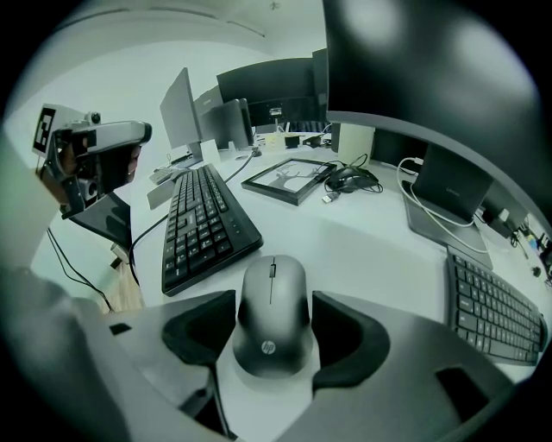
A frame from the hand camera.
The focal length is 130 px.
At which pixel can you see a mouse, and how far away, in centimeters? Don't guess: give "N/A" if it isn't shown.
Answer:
column 272, row 312, 7.7 cm
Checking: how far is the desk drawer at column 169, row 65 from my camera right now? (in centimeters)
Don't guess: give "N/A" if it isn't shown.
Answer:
N/A
